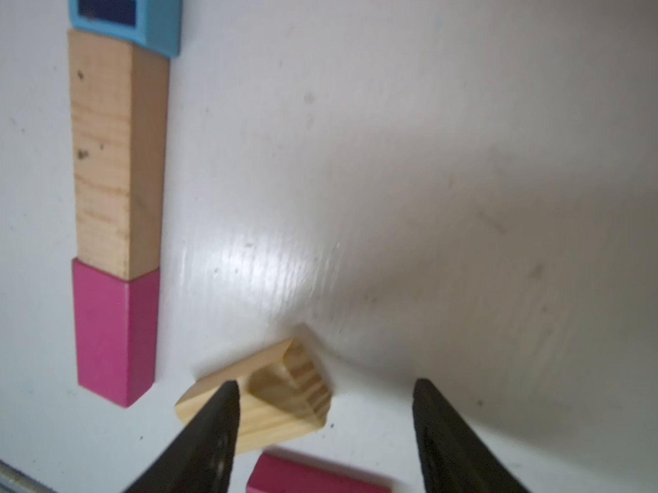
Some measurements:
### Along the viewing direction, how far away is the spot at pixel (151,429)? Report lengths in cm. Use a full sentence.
In camera coordinates, the spot at pixel (151,429) has a depth of 14.5 cm.

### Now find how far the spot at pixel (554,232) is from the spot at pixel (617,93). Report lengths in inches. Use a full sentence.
A string stretched from the spot at pixel (617,93) to the spot at pixel (554,232) would measure 1.4 in.

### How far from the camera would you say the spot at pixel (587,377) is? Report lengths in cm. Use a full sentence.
The distance between the lens and the spot at pixel (587,377) is 9.7 cm.

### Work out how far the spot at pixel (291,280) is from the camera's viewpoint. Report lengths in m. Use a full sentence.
The estimated depth of the spot at pixel (291,280) from the camera is 0.108 m.

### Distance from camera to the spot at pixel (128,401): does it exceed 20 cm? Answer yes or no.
no

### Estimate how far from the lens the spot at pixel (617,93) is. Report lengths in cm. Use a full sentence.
Along the camera's viewing axis, the spot at pixel (617,93) is 7.4 cm out.

